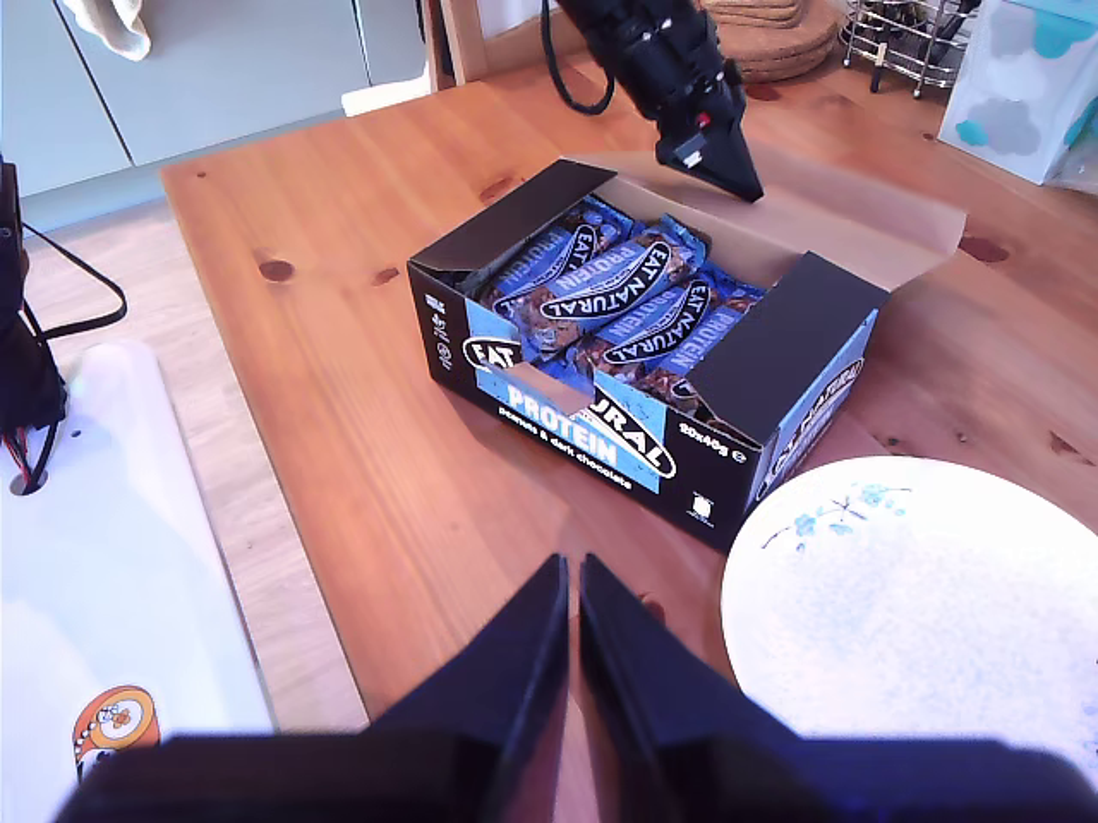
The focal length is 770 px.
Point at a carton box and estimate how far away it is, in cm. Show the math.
Location: (832, 239)
Opposite edges: (519, 187), (849, 390)
Span in pixels = √((849 − 519)² + (390 − 187)²) = 387 px
Physical span ≈ 23.2 cm
Distance from the camera = focal length × physical span / span in pixels = 770 × 23.2 / 387 = 46.2 cm
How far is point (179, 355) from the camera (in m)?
1.59
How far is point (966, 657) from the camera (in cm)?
36.1
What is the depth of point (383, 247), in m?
0.61
